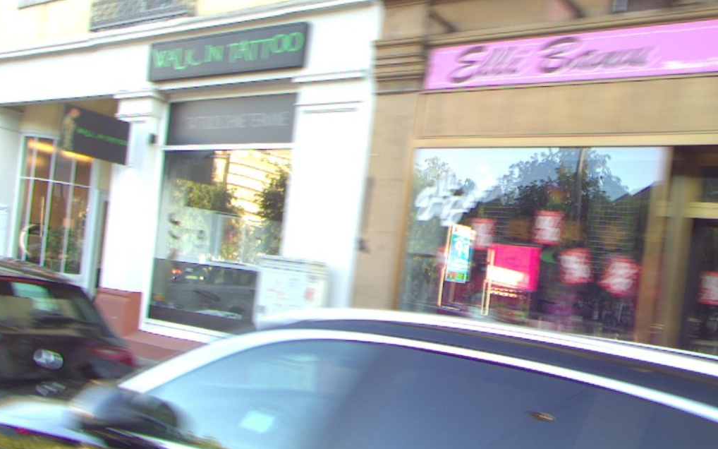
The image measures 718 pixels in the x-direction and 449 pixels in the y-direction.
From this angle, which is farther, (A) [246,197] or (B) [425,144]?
(A) [246,197]

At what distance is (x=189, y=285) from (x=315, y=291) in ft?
12.7

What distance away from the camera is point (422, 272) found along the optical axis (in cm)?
723

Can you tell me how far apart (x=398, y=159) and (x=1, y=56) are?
8.90m

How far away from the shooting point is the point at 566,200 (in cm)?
696

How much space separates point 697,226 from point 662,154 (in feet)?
3.51

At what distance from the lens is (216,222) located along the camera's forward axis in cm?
1116

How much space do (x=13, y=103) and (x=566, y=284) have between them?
10607 millimetres

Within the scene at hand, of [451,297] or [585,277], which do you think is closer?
[585,277]

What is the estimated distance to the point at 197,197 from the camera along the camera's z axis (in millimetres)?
13054

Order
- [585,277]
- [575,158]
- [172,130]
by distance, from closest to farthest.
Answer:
[585,277] < [575,158] < [172,130]

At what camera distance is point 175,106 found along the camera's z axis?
1063 centimetres

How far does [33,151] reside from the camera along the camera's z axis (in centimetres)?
1385

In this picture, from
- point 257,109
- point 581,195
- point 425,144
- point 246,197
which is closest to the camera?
point 425,144

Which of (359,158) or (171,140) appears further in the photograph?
(171,140)

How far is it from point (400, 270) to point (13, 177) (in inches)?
378

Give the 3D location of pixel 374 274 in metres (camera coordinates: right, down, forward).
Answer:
(0.18, 0.51, 7.50)

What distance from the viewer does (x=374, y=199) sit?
7.63 metres

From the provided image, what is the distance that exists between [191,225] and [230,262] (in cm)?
78

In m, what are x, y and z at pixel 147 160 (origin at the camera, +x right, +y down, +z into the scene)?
(-2.93, -0.83, 10.56)

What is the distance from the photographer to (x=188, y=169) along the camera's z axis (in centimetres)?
1109

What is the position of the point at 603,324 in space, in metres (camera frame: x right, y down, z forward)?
(2.39, 0.93, 6.52)

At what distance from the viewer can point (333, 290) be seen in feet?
26.1
